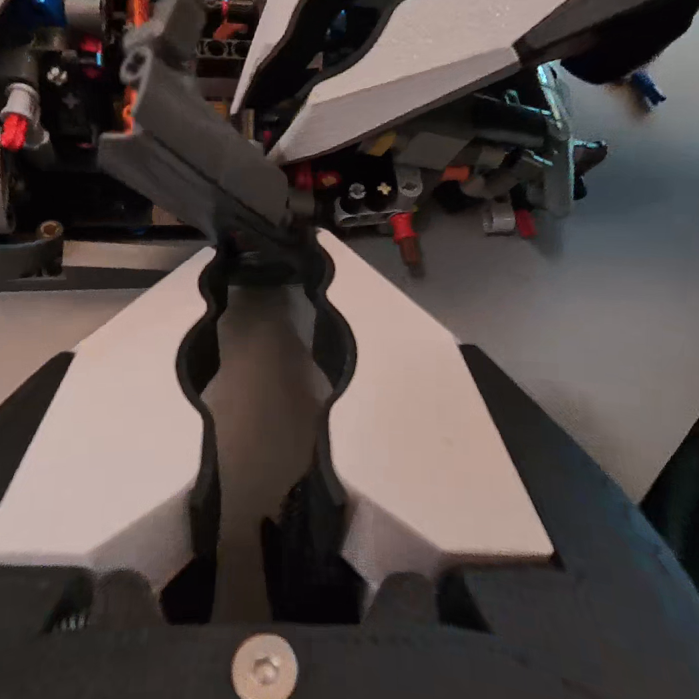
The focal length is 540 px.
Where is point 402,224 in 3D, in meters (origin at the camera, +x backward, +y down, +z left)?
(-0.165, -0.039, -0.014)

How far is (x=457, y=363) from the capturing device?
0.312 feet

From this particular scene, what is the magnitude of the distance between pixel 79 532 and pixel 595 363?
17.1cm

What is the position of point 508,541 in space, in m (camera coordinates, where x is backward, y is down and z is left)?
(-0.070, 0.022, -0.018)

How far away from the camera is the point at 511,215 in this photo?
0.618 feet

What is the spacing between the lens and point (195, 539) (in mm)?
75

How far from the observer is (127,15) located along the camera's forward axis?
13.6 cm

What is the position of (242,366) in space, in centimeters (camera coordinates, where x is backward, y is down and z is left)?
(-15.9, 0.4, 3.3)

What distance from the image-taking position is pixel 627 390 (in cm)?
19.3

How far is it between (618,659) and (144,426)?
0.201ft

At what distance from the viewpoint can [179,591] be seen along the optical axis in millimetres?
139

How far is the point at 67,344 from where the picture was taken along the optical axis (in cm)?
14.6

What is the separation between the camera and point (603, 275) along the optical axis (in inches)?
7.99

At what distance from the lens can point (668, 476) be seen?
19.7cm
